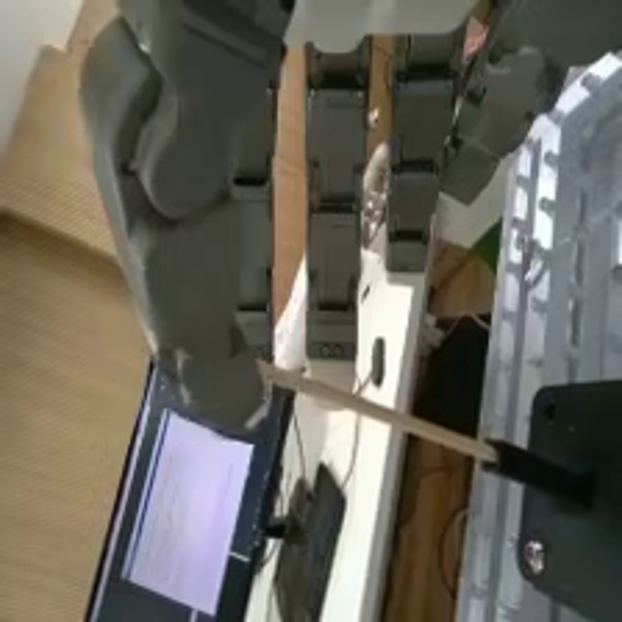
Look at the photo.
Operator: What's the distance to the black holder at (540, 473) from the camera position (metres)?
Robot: 0.157 m.
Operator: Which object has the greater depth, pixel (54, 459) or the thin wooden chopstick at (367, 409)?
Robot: Pixel (54, 459).
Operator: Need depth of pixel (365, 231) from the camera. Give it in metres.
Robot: 0.730 m.
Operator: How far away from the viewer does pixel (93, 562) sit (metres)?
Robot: 2.222 m.
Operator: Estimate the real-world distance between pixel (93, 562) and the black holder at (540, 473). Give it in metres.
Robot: 2.716 m.
